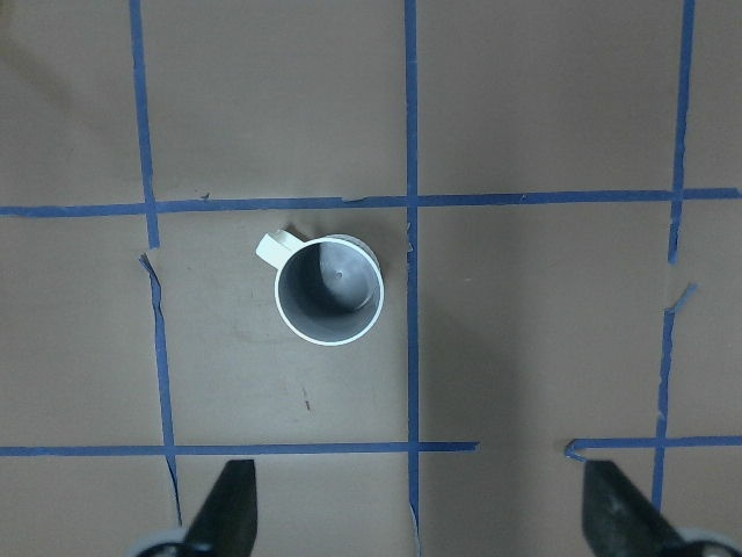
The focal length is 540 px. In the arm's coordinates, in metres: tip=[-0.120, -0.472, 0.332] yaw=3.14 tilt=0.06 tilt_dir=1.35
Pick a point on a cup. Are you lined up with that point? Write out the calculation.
Cup: at (328, 290)
Spot straight below the gripper: (392, 283)
Offset right in the picture ≈ -0.059 m
Offset up in the picture ≈ -0.006 m
Picture right, in the arm's axes = (cos(yaw), sin(yaw)) = (cos(3.14), sin(3.14)) = (-1.000, 0.002)
Picture up, in the arm's axes = (-sin(yaw), cos(yaw)) = (-0.002, -1.000)
Move = offset right * picture right + offset up * picture up = -0.059 * (-1.000, 0.002) + (-0.006) * (-0.002, -1.000) = (0.059, 0.006) m
Target = tip + move = (-0.120, -0.472) + (0.059, 0.006) = (-0.061, -0.466) m
Distance to move = sqrt(0.059^2 + 0.006^2) = 0.059 m
Lined up (within 0.02 m)? 0.059 >= 0.02, so no
